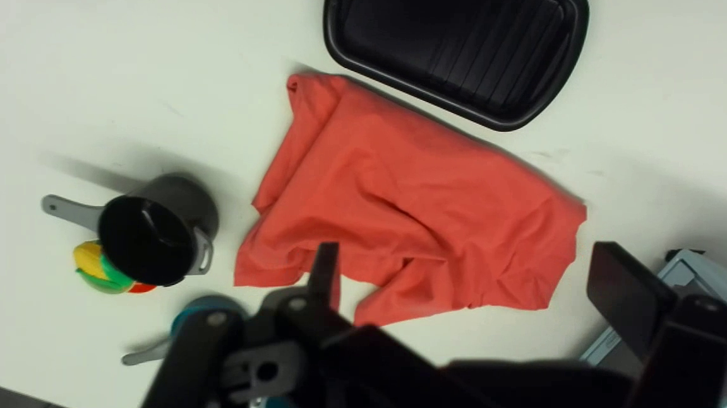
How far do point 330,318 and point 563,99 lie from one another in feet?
1.55

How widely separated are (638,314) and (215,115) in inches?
19.89

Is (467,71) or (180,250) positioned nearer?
(467,71)

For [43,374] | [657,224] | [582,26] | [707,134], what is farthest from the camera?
[43,374]

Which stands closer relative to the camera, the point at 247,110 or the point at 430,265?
the point at 247,110

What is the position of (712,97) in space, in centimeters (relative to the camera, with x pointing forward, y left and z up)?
(48.5, -37.0, 11.3)

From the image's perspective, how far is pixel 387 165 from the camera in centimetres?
53.7

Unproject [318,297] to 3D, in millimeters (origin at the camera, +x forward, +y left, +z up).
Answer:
(123, 12, -25)

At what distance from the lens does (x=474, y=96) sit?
1.645ft

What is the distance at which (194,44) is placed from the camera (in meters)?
0.51

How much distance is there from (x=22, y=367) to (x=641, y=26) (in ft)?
3.24

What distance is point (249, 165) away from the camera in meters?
0.57

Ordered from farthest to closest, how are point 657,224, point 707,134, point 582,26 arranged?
1. point 657,224
2. point 707,134
3. point 582,26

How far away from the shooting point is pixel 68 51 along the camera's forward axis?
20.75 inches

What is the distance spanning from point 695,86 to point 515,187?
209mm

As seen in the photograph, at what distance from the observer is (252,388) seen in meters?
0.12

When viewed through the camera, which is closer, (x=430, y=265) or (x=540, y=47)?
(x=540, y=47)

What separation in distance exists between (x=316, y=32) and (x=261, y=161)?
0.17 m

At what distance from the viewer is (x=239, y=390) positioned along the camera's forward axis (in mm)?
113

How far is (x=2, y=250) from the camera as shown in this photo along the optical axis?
658 mm

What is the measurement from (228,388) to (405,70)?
1.434 feet

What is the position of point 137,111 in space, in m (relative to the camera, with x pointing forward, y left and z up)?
(0.552, 0.267, 0.110)

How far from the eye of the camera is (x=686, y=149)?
51.0cm
